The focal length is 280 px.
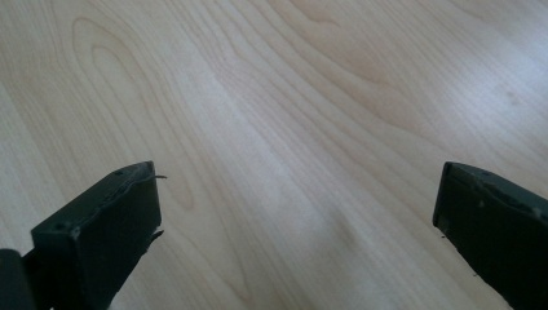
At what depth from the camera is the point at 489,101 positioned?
172 millimetres

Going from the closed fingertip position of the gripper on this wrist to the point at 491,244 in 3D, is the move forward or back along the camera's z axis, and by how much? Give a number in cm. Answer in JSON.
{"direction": "back", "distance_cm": 4.3}

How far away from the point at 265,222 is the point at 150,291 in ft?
0.19

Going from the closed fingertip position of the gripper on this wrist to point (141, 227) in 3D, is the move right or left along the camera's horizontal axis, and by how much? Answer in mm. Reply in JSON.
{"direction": "left", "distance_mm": 46}

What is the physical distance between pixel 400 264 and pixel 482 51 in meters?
0.15

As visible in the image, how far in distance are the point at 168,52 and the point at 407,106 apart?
0.461ft

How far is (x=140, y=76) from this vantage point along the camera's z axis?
0.490ft

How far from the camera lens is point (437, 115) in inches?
6.47

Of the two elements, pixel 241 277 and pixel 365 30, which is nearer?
pixel 241 277

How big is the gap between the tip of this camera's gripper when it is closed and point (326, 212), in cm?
3.8

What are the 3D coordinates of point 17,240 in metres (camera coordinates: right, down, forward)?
(-0.108, 0.036, 0.118)

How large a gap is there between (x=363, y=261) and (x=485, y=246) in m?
0.07

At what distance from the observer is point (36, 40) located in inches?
5.86

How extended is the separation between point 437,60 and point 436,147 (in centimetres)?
6.1

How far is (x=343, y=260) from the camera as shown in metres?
0.13

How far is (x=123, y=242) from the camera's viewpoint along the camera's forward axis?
7.0cm

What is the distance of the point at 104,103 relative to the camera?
0.466 ft

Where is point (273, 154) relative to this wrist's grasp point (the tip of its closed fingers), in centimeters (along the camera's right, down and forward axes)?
(-0.9, -0.9, 3.2)

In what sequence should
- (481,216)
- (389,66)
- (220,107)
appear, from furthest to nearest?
1. (389,66)
2. (220,107)
3. (481,216)

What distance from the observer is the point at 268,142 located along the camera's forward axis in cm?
14.6

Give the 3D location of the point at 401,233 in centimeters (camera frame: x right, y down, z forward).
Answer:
(6.5, 3.9, 14.1)

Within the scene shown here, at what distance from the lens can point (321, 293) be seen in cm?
12.8

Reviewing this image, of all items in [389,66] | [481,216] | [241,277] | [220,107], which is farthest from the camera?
[389,66]

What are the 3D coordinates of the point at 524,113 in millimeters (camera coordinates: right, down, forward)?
(156, -27, 173)

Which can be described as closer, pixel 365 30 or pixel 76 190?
pixel 76 190

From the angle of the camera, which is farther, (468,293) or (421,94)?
(421,94)
